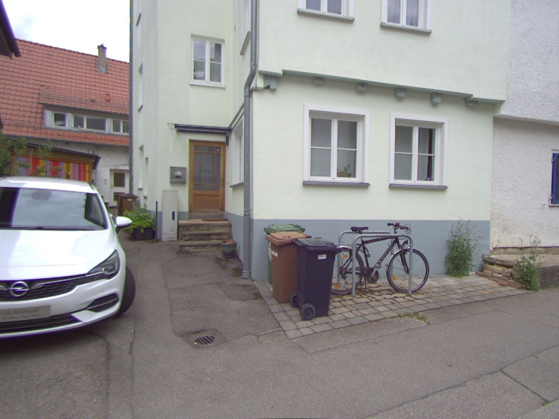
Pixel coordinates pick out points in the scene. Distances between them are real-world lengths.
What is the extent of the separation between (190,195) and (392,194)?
515 cm

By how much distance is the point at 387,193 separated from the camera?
6.22m

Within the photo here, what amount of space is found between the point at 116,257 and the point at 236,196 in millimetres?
3325

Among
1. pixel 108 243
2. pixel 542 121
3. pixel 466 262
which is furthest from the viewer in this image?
pixel 542 121

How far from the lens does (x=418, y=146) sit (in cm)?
689

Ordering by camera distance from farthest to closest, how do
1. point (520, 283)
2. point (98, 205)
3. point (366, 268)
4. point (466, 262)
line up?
1. point (466, 262)
2. point (520, 283)
3. point (366, 268)
4. point (98, 205)

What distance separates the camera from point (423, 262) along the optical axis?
5.34 m

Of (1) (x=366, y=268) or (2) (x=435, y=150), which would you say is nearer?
(1) (x=366, y=268)

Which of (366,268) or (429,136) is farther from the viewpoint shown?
(429,136)

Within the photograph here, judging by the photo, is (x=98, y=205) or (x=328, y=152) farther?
(x=328, y=152)

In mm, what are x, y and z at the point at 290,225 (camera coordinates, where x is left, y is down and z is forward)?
(-168, 240, 5405)

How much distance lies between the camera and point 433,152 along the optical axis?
6548 mm

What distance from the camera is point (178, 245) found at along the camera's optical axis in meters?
7.11

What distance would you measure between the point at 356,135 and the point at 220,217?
4.14 metres

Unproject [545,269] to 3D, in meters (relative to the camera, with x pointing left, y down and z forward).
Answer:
(-4.82, 1.05, 6.05)

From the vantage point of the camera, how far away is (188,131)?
8.76 m

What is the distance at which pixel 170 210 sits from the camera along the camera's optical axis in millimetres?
8308

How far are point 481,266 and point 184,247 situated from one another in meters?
5.91

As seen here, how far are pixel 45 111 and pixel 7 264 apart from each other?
17.8 m

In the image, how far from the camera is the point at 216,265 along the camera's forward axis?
6.22 m

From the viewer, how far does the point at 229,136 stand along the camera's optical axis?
786 cm

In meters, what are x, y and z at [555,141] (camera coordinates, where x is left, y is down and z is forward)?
(-5.97, -1.41, 7.23)

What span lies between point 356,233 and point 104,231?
3326 millimetres
